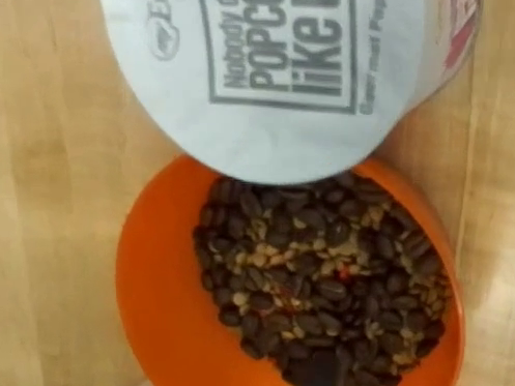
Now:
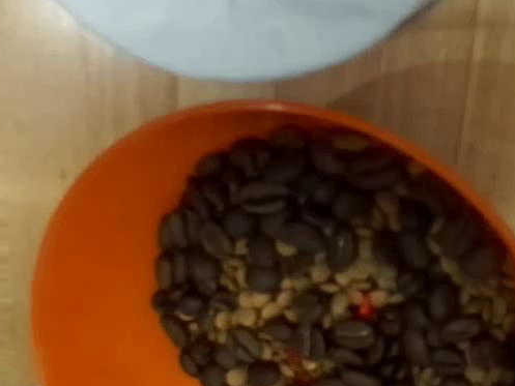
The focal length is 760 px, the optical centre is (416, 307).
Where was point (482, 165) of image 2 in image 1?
[482, 207]
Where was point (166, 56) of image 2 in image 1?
[234, 168]
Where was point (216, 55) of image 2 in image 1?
[264, 168]
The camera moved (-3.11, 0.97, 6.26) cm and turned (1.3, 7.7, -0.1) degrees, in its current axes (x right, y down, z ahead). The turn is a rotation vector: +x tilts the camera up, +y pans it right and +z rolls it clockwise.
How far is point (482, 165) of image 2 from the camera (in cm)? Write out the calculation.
Same point in image 1: (482, 207)
Lens distortion: small
Without the rotation = (482, 207) rotated by (-1.3, -7.7, 0.1) degrees = (380, 225)
Disparity in x = 380 - 482 = -102 px
Pixels from centre = 380 - 416 = -36 px
Depth = (focal length * move right - pixels from centre * move ahead) / disparity = (760 * (-3.11) - (-36) * 6.26) / (-102) = (-2363.6 - (-225.36)) / (-102) = -2138.24 / (-102) = 21.0 cm
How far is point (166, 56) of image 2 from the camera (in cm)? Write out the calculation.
Same point in image 1: (234, 168)
Lens distortion: small
Without the rotation = (234, 168) rotated by (-1.3, -7.7, 0.1) degrees = (123, 180)
Disparity in y = 180 - 56 = 124 px
Pixels from centre = 180 - 307 = -127 px
Depth = (focal length * move down - pixels from centre * move ahead) / disparity = (760 * 0.97 - (-127) * 6.26) / 124 = (737.2 - (-795.02)) / 124 = 1532.22 / 124 = 12.4 cm
